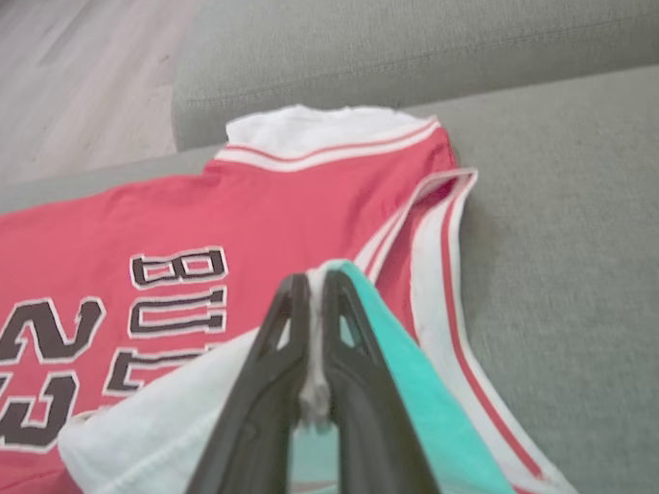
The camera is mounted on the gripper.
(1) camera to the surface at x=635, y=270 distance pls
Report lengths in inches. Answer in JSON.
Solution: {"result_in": 8.2}
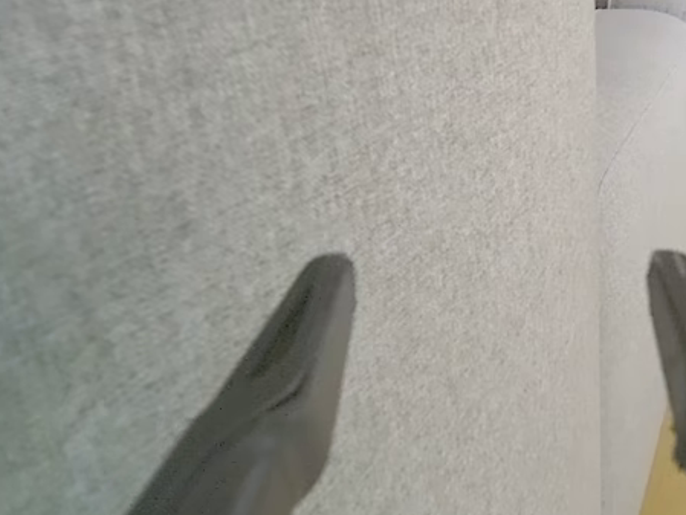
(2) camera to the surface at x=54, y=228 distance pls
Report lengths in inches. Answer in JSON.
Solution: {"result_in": 3.9}
